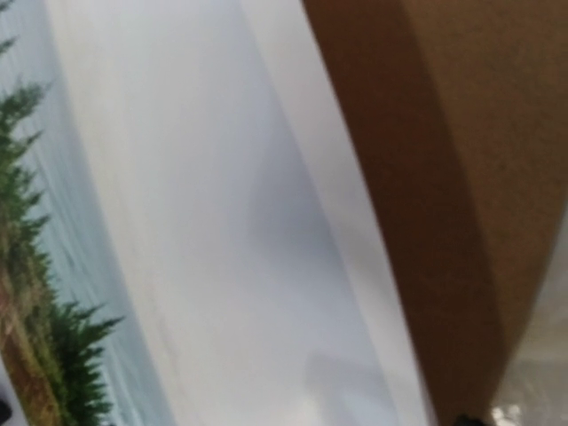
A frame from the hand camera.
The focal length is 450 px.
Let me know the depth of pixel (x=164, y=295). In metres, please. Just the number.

0.17

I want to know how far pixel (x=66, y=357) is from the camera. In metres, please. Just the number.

0.20

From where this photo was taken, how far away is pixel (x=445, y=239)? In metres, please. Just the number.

0.12

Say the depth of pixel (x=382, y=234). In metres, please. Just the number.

0.13

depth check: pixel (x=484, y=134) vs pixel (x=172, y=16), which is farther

pixel (x=172, y=16)

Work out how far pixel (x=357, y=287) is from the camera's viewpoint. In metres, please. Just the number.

0.13

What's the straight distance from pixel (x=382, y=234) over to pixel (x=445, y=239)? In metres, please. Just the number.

0.02

